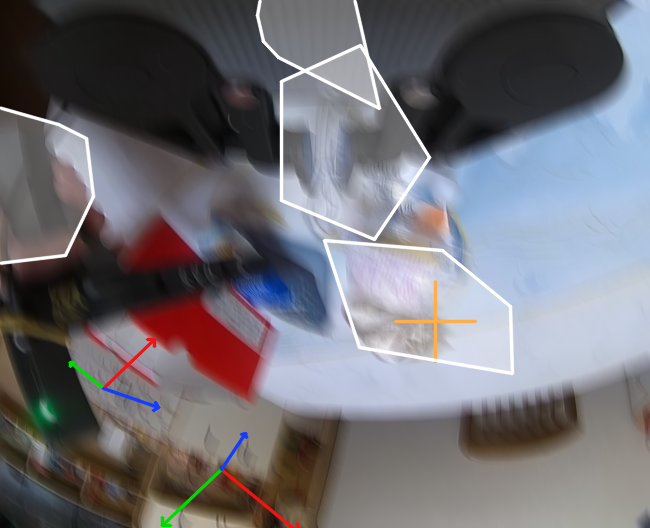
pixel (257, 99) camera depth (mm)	60
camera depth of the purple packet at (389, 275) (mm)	190
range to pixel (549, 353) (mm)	323
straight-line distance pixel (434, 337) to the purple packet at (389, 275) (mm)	145
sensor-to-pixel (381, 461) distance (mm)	1067
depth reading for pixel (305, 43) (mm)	43
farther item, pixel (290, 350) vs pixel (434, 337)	pixel (290, 350)
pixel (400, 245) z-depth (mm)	185
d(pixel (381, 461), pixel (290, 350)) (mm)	999
